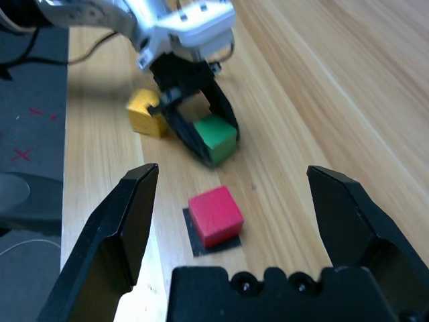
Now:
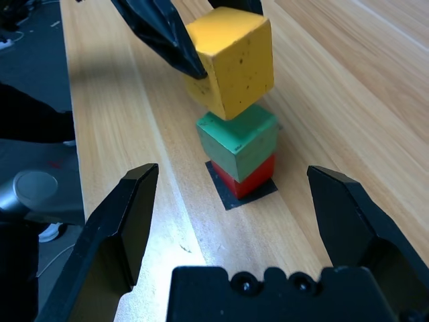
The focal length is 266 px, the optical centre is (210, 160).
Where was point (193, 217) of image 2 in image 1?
[163, 259]
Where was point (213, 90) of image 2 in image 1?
moved
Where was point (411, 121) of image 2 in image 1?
hidden
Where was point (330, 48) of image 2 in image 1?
[306, 121]
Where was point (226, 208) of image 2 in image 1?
[194, 256]
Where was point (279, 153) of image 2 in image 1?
[248, 212]
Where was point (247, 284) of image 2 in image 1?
on the gripper
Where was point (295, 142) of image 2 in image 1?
[264, 204]
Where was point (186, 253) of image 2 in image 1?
[151, 293]
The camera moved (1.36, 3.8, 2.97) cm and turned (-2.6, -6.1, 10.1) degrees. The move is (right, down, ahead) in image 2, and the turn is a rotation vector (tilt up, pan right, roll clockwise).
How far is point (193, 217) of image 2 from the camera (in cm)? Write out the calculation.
Same point in image 1: (163, 259)
Lens distortion: small
Corrected for the turn = (163, 259) rotated by (2.6, 6.1, -10.1) degrees = (209, 249)
Shift in y = 249 - 217 = 32 px
Pixels from centre = 249 - 160 = 89 px
Depth = (focal length * move down - pixels from centre * move ahead) / shift = (266 * 3.8 - 89 * 2.97) / 32 = (1010.8 - 264.33) / 32 = 746.47 / 32 = 23.3 cm
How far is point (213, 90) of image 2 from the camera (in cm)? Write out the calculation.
Same point in image 1: it moved, so can't triangulate
Depth by eye ~ 14.1 cm
